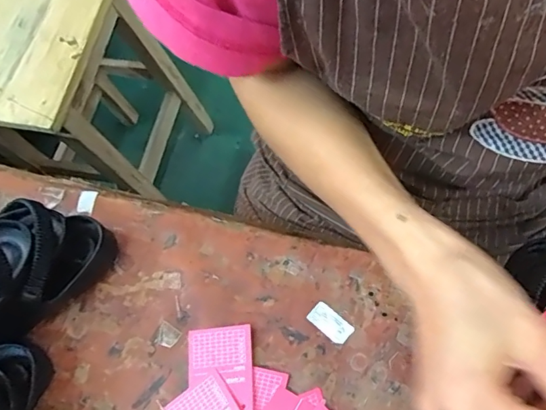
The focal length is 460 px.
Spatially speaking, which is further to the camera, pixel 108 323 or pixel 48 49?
pixel 48 49

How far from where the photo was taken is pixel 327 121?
0.32 m

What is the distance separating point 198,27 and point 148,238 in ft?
0.80

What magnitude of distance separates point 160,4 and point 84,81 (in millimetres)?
643

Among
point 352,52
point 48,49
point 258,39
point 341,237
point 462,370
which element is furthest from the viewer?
point 48,49

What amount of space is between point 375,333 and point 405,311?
0.108 ft

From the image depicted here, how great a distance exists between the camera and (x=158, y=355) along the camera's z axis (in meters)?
0.41

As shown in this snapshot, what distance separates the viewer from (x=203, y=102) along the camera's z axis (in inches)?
50.94

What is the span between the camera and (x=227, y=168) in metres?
1.32

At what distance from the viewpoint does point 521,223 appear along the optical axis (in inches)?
16.46

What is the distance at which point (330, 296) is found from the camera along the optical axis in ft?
1.33

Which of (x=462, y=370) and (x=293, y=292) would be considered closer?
(x=462, y=370)

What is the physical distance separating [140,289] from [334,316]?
0.593ft

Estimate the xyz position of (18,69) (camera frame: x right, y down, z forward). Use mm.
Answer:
(-406, -215, 855)

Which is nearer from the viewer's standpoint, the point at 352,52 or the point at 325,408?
the point at 352,52

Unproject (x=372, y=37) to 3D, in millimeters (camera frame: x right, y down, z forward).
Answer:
(51, -83, 237)

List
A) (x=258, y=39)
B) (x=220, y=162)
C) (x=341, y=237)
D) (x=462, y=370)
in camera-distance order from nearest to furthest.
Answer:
(x=462, y=370)
(x=258, y=39)
(x=341, y=237)
(x=220, y=162)

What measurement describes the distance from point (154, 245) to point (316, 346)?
0.18 m

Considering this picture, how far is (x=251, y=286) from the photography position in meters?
0.42

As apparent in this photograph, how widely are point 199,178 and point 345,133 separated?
39.29 inches

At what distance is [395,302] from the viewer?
0.39 meters

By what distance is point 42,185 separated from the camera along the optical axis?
1.661 ft

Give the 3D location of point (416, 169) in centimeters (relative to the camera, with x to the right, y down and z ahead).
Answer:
(11.9, -2.9, 37.0)
